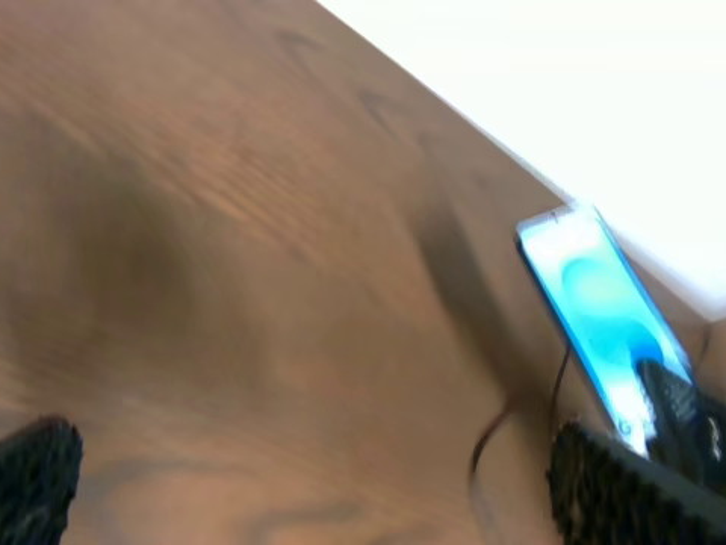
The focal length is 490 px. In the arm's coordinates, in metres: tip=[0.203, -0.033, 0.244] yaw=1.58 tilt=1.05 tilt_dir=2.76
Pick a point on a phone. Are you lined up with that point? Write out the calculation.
Phone: pixel (604, 327)
Going straight down, the gripper lands at: (73, 493)
Offset right in the image ≈ 0.292 m
Offset up in the image ≈ 0.110 m
Image right, in the arm's axes = (cos(yaw), sin(yaw)) = (cos(1.58), sin(1.58)) = (-0.009, 1.000)
Image up, in the arm's axes = (-sin(yaw), cos(yaw)) = (-1.000, -0.009)
Move = offset right × image right + offset up × image up = 0.292 × (-0.009, 1.000) + 0.110 × (-1.000, -0.009) = (-0.113, 0.291) m
Goal = tip + move = (0.203, -0.033) + (-0.113, 0.291) = (0.090, 0.258) m
Length of the move = √((-0.113)² + 0.291²) = 0.312 m
Lined up (within 0.02 m)? 0.312 ≥ 0.02, so no
